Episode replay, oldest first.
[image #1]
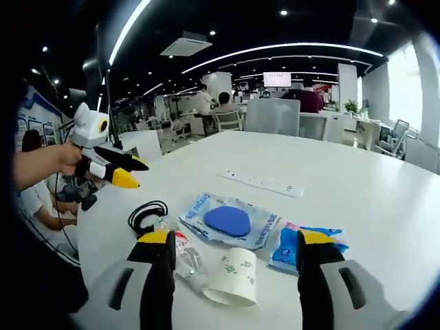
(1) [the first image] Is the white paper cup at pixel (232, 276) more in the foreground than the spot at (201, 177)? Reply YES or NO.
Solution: YES.
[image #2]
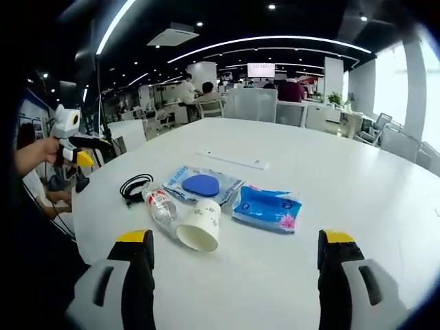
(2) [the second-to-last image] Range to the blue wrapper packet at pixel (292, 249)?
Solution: About 21.4 centimetres.
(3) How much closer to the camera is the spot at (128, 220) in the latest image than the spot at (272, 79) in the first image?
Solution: 222.0 centimetres.
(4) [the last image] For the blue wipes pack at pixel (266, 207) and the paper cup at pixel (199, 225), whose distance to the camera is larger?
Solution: The blue wipes pack.
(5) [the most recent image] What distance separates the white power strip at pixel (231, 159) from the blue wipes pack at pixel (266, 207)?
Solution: About 28.0 centimetres.
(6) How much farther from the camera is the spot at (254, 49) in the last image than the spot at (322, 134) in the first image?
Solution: 261.3 centimetres.
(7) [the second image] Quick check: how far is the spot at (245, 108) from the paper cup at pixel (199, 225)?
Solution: About 114.3 centimetres.
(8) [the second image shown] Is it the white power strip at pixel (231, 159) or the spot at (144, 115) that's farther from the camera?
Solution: The spot at (144, 115).
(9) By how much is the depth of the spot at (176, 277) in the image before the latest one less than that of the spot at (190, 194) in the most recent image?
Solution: 17.1 centimetres.
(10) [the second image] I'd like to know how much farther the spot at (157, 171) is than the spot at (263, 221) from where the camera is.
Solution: About 21.8 centimetres.
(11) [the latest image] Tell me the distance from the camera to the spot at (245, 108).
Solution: About 117.0 centimetres.
